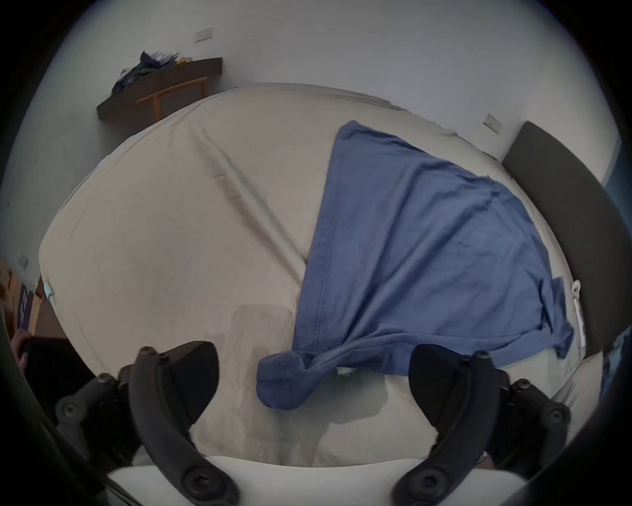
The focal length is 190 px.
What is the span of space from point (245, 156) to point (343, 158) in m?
0.164

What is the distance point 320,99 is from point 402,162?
56.4 cm

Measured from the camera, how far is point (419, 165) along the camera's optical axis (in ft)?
1.056

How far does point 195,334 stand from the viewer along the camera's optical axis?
12.2cm

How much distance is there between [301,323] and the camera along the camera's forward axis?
0.457 feet

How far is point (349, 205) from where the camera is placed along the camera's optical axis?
0.730ft

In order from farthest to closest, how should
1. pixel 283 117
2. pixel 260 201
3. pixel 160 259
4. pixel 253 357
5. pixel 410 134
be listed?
pixel 410 134
pixel 283 117
pixel 260 201
pixel 160 259
pixel 253 357

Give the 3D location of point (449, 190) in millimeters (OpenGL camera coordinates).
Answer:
(267, 128, -301)

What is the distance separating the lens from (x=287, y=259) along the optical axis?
0.168 metres

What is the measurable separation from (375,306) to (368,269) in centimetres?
3.5

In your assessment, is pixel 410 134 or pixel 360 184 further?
pixel 410 134

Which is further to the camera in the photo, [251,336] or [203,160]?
[203,160]

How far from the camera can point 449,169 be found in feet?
1.188

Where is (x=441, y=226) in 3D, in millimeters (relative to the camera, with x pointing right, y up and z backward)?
(175, 38, -223)

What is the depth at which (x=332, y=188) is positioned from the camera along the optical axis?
0.781 ft

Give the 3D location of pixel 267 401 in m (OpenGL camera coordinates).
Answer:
(-0.034, -0.105, -0.104)

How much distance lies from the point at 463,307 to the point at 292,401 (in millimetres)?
212

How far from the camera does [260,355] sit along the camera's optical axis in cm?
12.5

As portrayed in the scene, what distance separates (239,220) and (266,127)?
299 mm

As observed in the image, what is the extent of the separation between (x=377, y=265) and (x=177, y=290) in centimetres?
19.1

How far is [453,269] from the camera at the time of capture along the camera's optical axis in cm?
20.1

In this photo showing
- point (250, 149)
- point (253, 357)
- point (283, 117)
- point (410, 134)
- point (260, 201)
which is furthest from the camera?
point (410, 134)

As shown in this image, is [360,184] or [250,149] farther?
[250,149]
